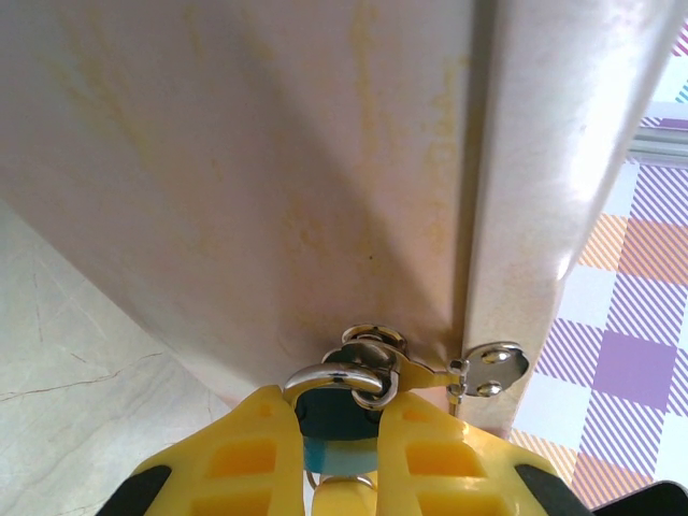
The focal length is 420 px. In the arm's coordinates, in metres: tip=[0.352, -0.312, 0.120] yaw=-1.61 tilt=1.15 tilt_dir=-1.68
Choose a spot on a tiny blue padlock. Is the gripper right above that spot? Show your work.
Tiny blue padlock: at (340, 439)
Going straight down, the gripper lands at: (47, 312)
Error right in the image ≈ -0.006 m (measured in the arm's xy plane; from this camera angle, the point appears right of the landing spot)
Error up in the image ≈ 0.002 m
Image right, in the arm's axes = (cos(yaw), sin(yaw)) = (cos(-1.61), sin(-1.61)) = (-0.039, -0.999)
Image up, in the arm's axes = (-sin(yaw), cos(yaw)) = (0.999, -0.039)
Move = error right × image right + error up × image up = -0.006 × (-0.039, -0.999) + 0.002 × (0.999, -0.039) = (0.002, 0.006) m
New position = tip + move = (0.352, -0.312) + (0.002, 0.006) = (0.354, -0.306) m
Length of the move = √(0.002² + 0.006²) = 0.006 m
Lined up (within 0.02 m)? 0.006 < 0.02, so yes
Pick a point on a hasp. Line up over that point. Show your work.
Hasp: at (490, 366)
Going straight down, the gripper lands at: (47, 312)
Error right in the image ≈ 0.004 m
Error up in the image ≈ 0.023 m (measured in the arm's xy plane; from this camera angle, the point appears below the landing spot)
Image right, in the arm's axes = (cos(yaw), sin(yaw)) = (cos(-1.61), sin(-1.61)) = (-0.039, -0.999)
Image up, in the arm's axes = (-sin(yaw), cos(yaw)) = (0.999, -0.039)
Move = error right × image right + error up × image up = 0.004 × (-0.039, -0.999) + 0.023 × (0.999, -0.039) = (0.023, -0.005) m
New position = tip + move = (0.352, -0.312) + (0.023, -0.005) = (0.375, -0.317) m
Length of the move = √(0.023² + (-0.005)²) = 0.024 m
Lined up already (within 0.02 m)? 0.024 ≥ 0.02, so no
